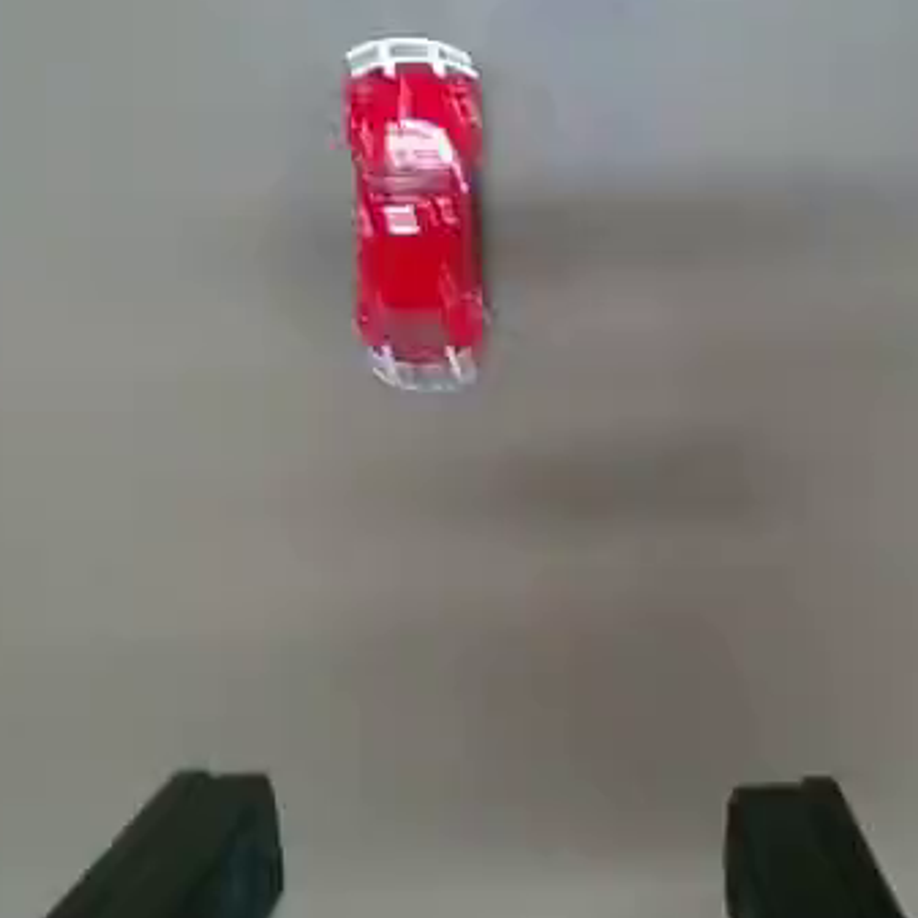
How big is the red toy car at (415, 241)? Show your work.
True size ≈ 12.4 cm
Edge pixels: (410, 38), (420, 387)
Size in pixels = √((420 - 410)² + (387 - 38)²) = 349 px
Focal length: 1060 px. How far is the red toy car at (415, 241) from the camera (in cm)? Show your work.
Distance from the camera = focal length × true size / size in pixels = 1060 × 12.4 / 349 = 37.7 cm
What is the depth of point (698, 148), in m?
0.374
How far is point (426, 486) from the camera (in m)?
0.420
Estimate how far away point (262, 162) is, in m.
0.377
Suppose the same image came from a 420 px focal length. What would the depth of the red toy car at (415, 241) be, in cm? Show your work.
Distance from the camera = focal length × true size / size in pixels = 420 × 12.4 / 349 = 14.9 cm
